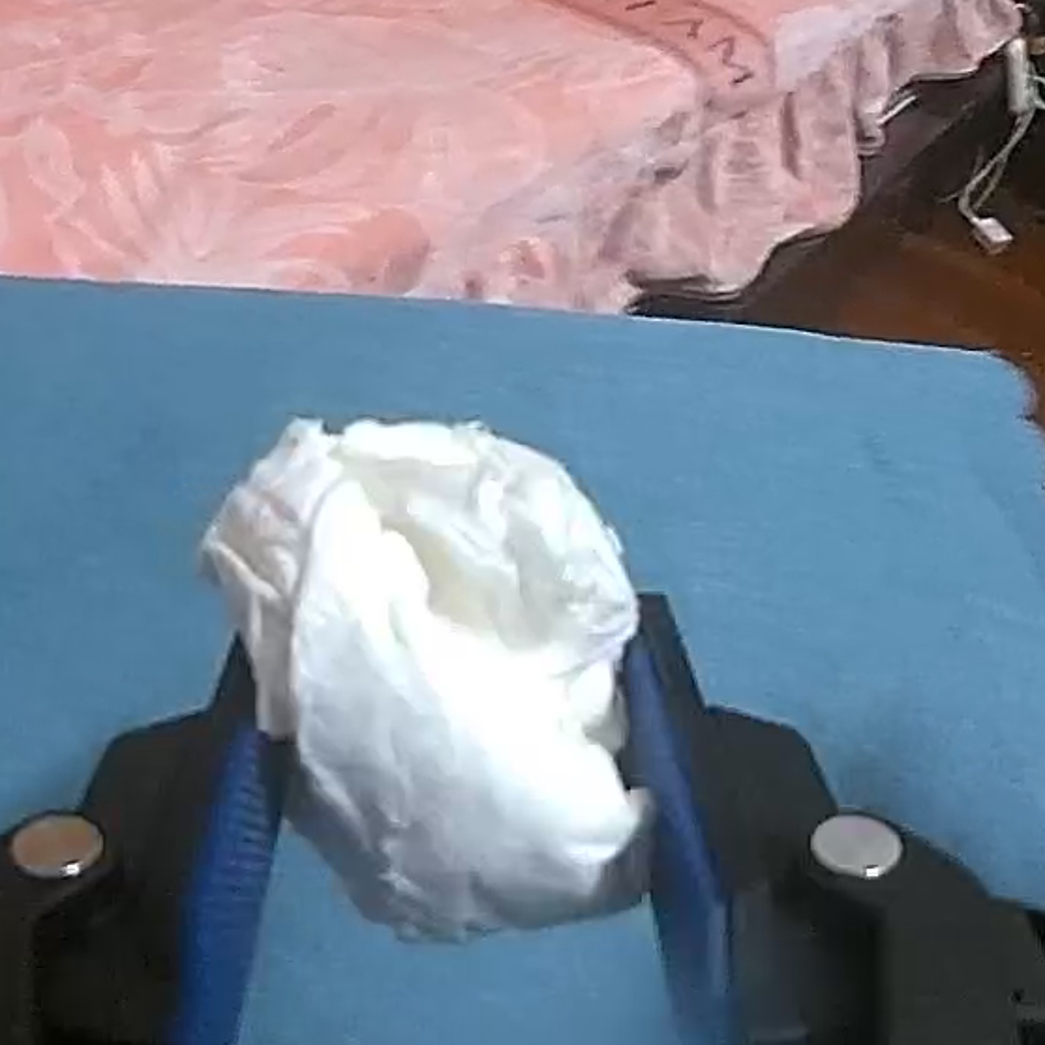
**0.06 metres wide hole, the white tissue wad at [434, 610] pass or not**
Yes

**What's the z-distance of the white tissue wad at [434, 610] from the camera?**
Estimated at 10 centimetres.

